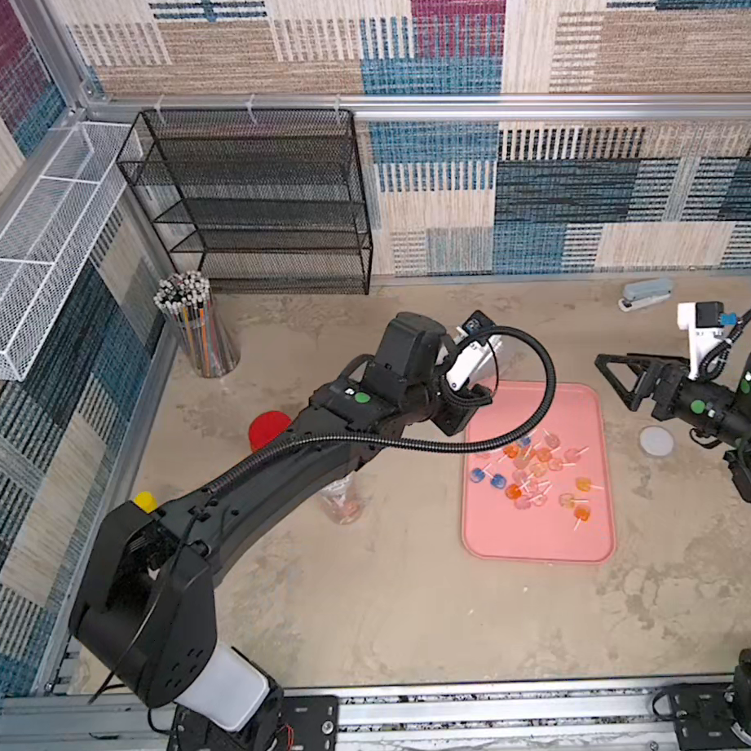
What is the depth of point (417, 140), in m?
1.04
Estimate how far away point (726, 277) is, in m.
1.27
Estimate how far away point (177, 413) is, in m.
1.05
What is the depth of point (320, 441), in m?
0.55
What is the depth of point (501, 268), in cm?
126.0
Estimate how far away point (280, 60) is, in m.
0.92
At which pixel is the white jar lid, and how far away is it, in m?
(653, 439), 1.005 m
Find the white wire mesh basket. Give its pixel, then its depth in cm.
(78, 181), 89.4 cm
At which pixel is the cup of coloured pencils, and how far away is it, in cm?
(188, 296), 95.9 cm
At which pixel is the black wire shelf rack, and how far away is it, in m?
(252, 201), 1.125 m
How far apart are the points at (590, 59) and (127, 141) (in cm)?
69.2
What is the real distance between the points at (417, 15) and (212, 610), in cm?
78.3
